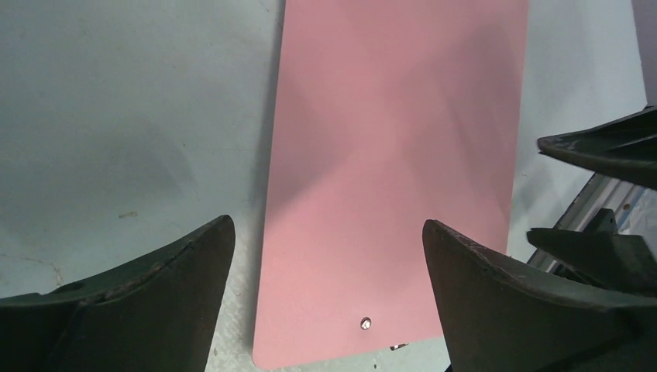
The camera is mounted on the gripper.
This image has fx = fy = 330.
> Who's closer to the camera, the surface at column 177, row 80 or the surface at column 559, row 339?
The surface at column 559, row 339
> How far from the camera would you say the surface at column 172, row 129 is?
154 mm
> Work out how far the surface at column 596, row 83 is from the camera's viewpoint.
360 mm
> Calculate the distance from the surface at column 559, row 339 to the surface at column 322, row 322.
154 mm
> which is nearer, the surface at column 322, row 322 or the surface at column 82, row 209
The surface at column 82, row 209
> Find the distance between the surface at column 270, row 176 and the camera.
176 mm
